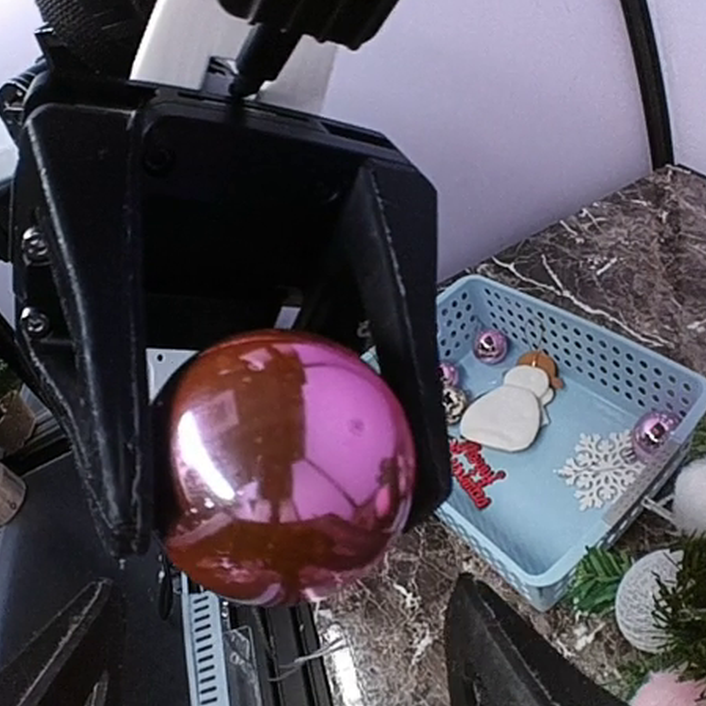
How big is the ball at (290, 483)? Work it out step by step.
Physical span ≈ 4.2 cm
Edges: (287, 603), (294, 331)
Span in pixels = √((294 - 287)² + (603 - 331)²) = 272 px
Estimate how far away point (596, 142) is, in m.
0.675
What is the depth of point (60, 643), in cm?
6.9
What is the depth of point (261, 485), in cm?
7.1
